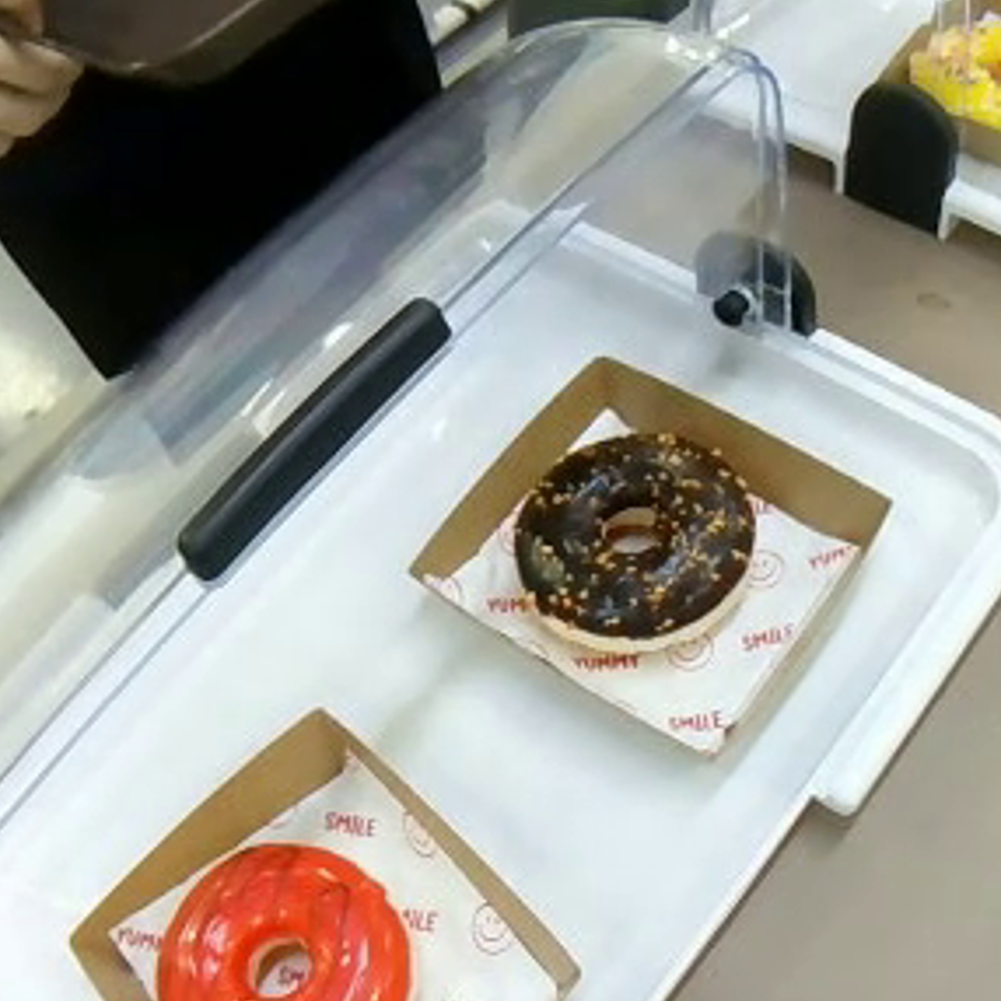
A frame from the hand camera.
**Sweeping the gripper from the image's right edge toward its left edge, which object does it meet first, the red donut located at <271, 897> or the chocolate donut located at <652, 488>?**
the chocolate donut

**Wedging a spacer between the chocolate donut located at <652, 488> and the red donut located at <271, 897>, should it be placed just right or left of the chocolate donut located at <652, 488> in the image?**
left

